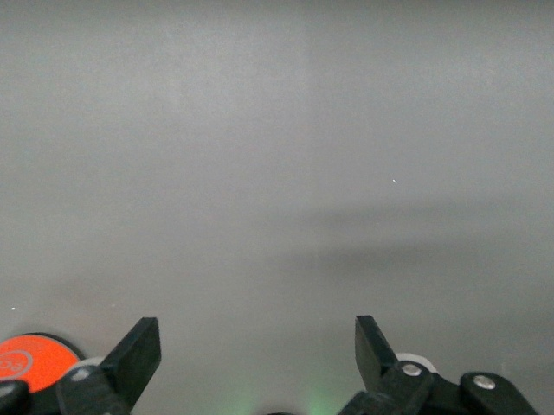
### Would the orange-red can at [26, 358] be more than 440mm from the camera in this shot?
yes

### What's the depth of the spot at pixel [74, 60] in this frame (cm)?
approx. 51.2cm

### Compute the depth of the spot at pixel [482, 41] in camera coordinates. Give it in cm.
approx. 51.2cm

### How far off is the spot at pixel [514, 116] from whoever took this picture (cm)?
approx. 53.8cm

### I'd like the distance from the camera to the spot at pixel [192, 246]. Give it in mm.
approx. 581mm

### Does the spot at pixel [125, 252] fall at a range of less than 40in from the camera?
yes

